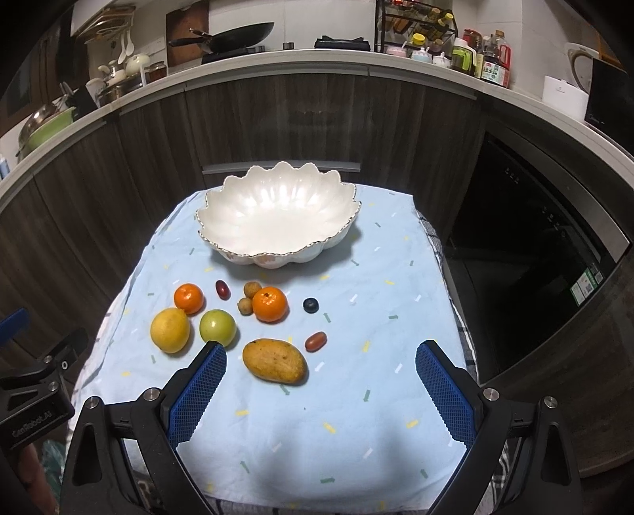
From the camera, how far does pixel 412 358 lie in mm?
280

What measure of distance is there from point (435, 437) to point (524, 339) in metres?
0.494

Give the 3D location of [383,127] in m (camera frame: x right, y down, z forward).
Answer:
(0.197, -0.454, 0.645)

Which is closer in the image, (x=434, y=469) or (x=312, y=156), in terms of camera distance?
(x=434, y=469)

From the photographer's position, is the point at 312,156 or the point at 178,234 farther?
the point at 312,156

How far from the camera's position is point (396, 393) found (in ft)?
0.826

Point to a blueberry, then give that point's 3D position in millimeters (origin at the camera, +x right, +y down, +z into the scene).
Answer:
(311, 305), at (-12, 44, 328)

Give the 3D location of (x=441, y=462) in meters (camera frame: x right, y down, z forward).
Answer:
(0.135, 0.210, 0.185)

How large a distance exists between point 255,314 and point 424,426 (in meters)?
0.255

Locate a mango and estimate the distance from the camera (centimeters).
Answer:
(274,361), 25.2 centimeters

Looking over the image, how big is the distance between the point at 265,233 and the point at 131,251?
0.862 m

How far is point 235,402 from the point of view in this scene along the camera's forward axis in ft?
0.798

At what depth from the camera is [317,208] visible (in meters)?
0.477

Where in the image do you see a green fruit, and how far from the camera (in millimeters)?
[217,326], 269 millimeters

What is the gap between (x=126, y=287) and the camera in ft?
1.114

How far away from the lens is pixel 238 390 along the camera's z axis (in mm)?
253

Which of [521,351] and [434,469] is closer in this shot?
[434,469]

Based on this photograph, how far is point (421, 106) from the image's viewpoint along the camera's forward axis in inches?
22.42

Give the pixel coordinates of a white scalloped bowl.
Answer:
(277,216)

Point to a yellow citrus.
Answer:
[169,330]

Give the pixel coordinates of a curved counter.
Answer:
(277, 60)

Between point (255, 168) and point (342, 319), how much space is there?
368 millimetres

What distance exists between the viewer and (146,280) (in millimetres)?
357
